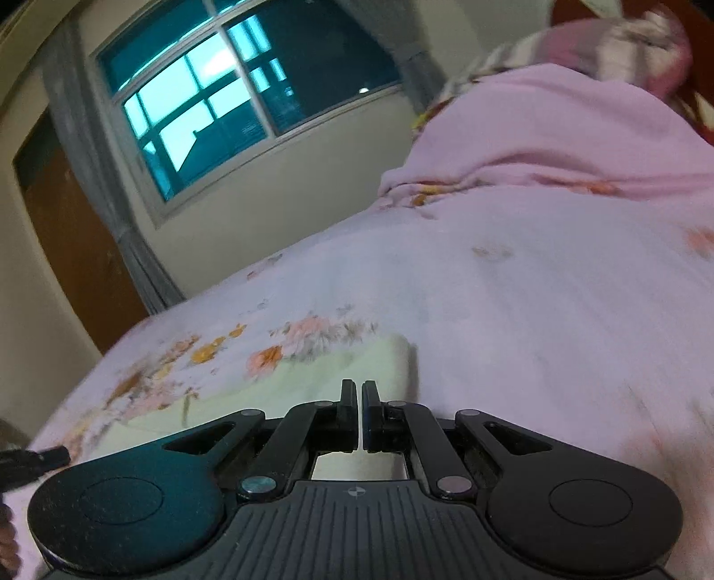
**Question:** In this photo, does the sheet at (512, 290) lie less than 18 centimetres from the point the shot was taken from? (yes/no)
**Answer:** No

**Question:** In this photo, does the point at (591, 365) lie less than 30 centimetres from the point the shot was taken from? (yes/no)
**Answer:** Yes

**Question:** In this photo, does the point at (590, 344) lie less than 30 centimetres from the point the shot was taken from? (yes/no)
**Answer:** Yes

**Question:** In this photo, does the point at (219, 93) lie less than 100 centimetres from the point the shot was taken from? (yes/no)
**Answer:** No

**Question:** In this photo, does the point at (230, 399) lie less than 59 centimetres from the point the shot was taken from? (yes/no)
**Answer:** Yes

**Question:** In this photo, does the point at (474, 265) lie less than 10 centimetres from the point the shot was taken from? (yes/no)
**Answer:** No

